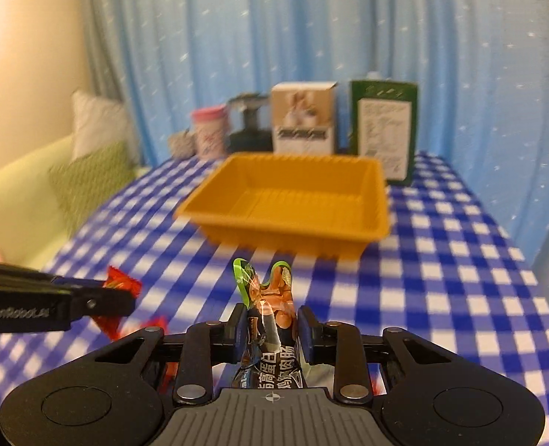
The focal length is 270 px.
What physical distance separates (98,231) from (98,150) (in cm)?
89.5

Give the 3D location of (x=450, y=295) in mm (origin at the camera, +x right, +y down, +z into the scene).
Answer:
(206, 80, 271)

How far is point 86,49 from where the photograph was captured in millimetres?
1127

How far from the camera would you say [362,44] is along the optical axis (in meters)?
0.613

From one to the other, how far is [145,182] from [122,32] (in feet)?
3.516

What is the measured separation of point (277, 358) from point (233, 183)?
0.401m

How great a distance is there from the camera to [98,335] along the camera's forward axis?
0.263m

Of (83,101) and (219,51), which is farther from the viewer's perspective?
(83,101)

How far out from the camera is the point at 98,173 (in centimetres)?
109.0

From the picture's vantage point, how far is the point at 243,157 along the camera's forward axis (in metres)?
0.498

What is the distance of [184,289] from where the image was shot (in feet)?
1.061

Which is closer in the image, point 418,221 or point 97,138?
point 418,221

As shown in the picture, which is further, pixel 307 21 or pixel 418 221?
pixel 307 21

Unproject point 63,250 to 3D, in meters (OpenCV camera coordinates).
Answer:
(-0.408, 0.043, 0.424)

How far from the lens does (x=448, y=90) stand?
61.1cm

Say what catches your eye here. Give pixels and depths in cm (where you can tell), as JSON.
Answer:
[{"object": "white box", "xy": [303, 118], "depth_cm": 56.4}, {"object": "green box", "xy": [383, 129], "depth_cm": 45.5}, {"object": "dark jar", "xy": [249, 125], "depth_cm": 67.7}, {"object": "red candy", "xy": [122, 283]}, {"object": "shiny snack packet", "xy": [269, 322], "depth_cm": 12.2}, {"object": "orange tray", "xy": [295, 225], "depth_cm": 31.2}]

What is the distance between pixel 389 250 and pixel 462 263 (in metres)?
0.108

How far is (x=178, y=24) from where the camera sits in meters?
0.865
